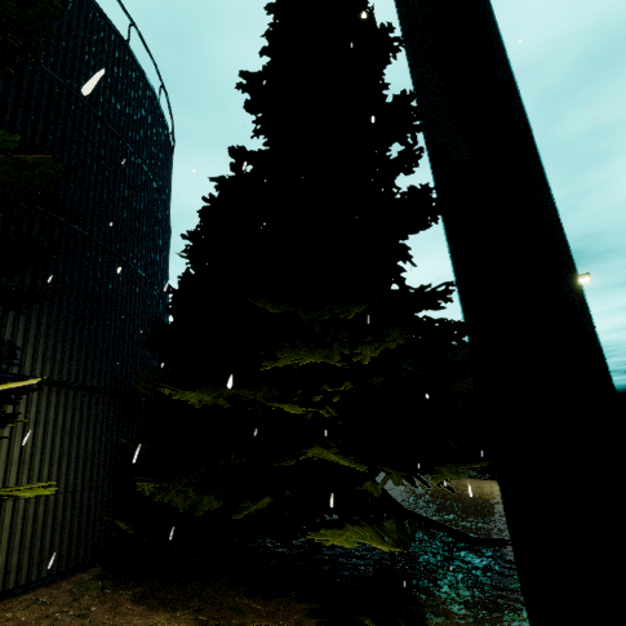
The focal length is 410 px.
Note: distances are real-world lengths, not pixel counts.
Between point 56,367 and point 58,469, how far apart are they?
5.65 feet

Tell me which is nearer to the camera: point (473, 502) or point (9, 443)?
point (9, 443)

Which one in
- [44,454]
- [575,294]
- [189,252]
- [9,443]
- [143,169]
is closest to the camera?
[575,294]

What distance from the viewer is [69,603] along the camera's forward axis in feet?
18.6

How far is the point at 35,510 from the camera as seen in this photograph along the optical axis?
6.29 meters

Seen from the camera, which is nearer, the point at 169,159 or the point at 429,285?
the point at 429,285

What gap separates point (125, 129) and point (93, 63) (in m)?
1.49

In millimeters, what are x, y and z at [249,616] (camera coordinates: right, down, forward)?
(-890, 4227, 5718)

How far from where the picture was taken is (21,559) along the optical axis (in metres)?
5.95

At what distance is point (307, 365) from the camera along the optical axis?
26.7ft

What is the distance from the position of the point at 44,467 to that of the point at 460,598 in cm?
692

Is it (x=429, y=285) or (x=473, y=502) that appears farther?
(x=473, y=502)

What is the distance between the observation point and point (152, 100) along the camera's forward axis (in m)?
12.3

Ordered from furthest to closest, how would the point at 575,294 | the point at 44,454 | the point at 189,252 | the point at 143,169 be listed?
the point at 143,169
the point at 189,252
the point at 44,454
the point at 575,294

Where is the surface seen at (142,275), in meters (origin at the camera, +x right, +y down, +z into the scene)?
(-4.31, -0.95, 10.28)

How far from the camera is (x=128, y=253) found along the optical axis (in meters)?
9.75

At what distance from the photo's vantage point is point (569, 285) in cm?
65

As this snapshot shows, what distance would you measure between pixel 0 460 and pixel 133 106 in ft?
30.2

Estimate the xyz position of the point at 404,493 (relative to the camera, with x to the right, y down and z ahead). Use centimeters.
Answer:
(362, 717, 1653)

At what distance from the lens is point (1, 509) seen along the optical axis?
5.84 m

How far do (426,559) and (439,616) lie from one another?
2.43 metres

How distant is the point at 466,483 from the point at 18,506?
67.3ft

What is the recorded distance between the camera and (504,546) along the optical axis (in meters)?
6.57
